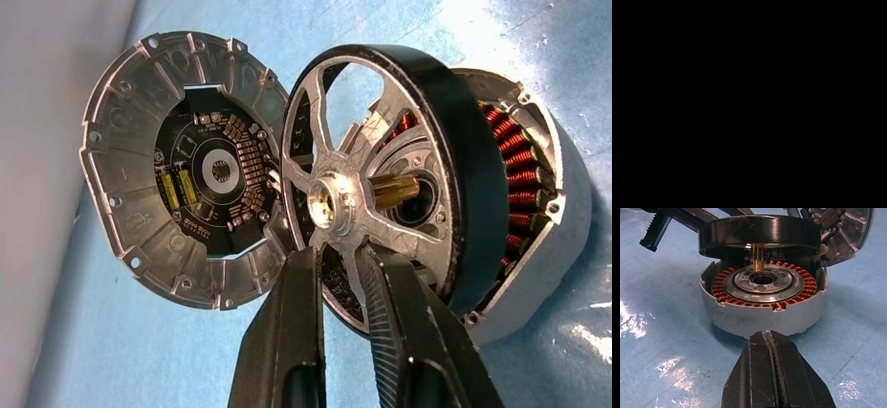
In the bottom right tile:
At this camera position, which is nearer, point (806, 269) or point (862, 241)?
point (862, 241)

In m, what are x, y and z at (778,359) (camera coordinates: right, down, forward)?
(0.008, 0.017, 0.074)

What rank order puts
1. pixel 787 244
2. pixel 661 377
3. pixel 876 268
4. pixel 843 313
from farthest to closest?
pixel 876 268 > pixel 843 313 > pixel 661 377 > pixel 787 244

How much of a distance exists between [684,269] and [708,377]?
17.2 centimetres

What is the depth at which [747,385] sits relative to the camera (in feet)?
0.210

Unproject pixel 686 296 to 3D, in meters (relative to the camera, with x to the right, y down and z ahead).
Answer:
(-0.069, -0.011, 0.226)

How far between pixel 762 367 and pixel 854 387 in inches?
3.28

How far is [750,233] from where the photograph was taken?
13.3 centimetres

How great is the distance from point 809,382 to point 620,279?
0.959ft

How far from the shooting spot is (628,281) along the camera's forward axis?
27.3 centimetres

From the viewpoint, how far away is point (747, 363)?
2.82 inches

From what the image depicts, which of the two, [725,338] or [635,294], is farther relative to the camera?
[635,294]

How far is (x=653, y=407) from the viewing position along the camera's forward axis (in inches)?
5.20

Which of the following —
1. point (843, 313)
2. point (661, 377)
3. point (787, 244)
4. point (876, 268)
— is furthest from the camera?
point (876, 268)

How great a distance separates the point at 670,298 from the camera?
22.8cm

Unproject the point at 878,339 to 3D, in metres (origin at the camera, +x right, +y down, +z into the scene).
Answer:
(0.083, 0.021, 0.152)

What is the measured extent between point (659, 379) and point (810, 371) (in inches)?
4.52

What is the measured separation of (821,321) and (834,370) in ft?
0.145

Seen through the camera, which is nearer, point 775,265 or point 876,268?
point 775,265

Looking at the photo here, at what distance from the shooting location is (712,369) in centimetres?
14.9

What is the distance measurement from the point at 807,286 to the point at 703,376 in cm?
9.0

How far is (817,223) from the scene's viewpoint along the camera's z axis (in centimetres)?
15.6

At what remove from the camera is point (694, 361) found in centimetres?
15.7
